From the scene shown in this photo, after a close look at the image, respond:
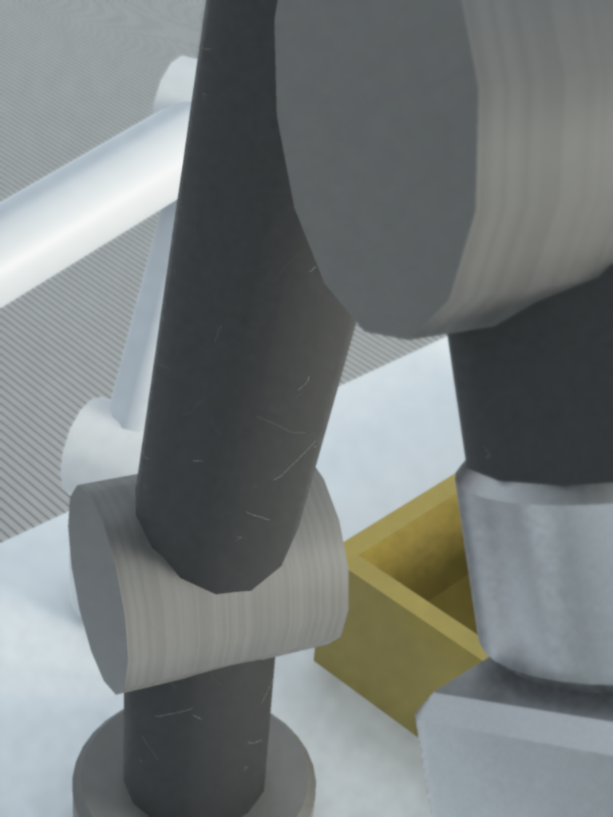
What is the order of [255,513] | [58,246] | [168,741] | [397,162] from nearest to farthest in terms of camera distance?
1. [397,162]
2. [255,513]
3. [168,741]
4. [58,246]

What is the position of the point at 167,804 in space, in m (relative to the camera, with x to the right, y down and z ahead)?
(-0.061, 0.174, 0.673)

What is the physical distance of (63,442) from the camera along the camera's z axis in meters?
2.147

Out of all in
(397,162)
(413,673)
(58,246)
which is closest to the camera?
(397,162)

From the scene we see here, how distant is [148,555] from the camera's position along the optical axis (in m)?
0.586

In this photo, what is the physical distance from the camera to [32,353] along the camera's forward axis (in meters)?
2.326

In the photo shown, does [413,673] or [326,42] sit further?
[413,673]

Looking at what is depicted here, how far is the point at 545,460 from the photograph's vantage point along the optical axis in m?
0.278

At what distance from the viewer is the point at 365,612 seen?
30.47 inches

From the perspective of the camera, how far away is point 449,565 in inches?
34.00

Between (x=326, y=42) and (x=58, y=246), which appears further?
(x=58, y=246)

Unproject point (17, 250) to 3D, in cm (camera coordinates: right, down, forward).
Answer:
(-13.2, -7.2, 70.2)

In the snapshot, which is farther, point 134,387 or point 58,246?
point 134,387

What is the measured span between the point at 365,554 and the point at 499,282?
0.538m

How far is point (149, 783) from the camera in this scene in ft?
2.203

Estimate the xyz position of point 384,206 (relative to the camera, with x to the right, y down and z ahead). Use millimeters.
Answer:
(14, -36, 273)

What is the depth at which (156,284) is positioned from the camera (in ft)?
2.549

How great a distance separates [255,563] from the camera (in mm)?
584

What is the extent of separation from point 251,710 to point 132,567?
0.346ft

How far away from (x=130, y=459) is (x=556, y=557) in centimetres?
51.3

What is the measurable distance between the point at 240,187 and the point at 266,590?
0.206 metres

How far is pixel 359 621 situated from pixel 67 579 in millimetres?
181

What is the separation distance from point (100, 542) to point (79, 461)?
7.37 inches
